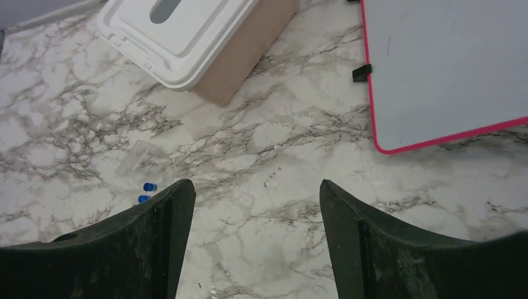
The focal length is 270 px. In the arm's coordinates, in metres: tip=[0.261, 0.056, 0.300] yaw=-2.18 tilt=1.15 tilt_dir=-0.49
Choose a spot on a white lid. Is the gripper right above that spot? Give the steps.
White lid: at (175, 47)
Spot straight below the gripper: (312, 209)
Error right in the image ~ -0.151 m
Error up in the image ~ 0.203 m
Image right, in the arm's axes = (cos(yaw), sin(yaw)) = (cos(-2.18), sin(-2.18)) = (-0.572, -0.820)
Image up, in the arm's axes = (-sin(yaw), cos(yaw)) = (0.820, -0.572)
Move = error right * image right + error up * image up = -0.151 * (-0.572, -0.820) + 0.203 * (0.820, -0.572) = (0.253, 0.008) m
Target = tip + move = (0.261, 0.056) + (0.253, 0.008) = (0.514, 0.064) m
Distance to move = sqrt(0.253**2 + 0.008**2) = 0.253 m
Lined up (within 0.02 m)? 0.253 >= 0.02, so no
